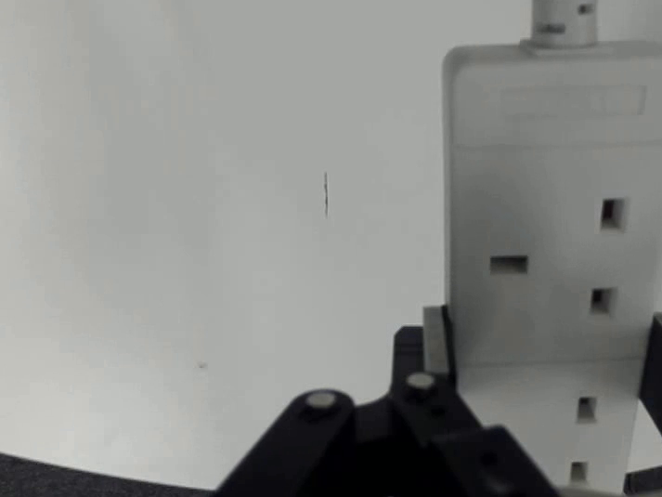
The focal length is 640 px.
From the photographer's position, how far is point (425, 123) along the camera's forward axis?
28.1 centimetres

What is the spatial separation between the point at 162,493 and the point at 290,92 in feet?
4.32

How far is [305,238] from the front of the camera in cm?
30.6

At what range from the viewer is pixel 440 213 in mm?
302

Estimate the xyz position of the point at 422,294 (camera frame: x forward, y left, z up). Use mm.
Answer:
(323, -48, -24)

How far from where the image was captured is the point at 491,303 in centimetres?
14.5

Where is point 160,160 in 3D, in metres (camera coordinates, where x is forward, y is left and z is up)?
(0.286, 0.071, 0.037)

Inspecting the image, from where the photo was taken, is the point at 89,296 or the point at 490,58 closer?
the point at 490,58

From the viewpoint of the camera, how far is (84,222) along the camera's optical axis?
0.979 feet

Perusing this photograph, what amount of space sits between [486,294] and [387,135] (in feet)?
0.50

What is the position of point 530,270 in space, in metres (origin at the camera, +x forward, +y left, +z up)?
(0.141, -0.046, -0.005)

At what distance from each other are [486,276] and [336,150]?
15.5 centimetres

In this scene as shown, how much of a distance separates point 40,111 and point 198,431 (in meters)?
0.18

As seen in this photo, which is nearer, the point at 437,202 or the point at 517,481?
the point at 517,481

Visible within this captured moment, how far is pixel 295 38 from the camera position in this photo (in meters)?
0.26

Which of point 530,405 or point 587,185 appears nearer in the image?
point 587,185

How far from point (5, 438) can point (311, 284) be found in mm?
181

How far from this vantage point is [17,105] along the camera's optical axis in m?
0.27

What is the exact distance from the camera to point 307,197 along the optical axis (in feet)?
0.97

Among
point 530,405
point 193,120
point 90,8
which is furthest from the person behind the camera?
point 193,120

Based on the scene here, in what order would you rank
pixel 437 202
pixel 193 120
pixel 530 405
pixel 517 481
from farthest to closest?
1. pixel 437 202
2. pixel 193 120
3. pixel 530 405
4. pixel 517 481

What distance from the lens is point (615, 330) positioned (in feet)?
0.48

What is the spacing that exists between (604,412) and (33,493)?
1.47 meters
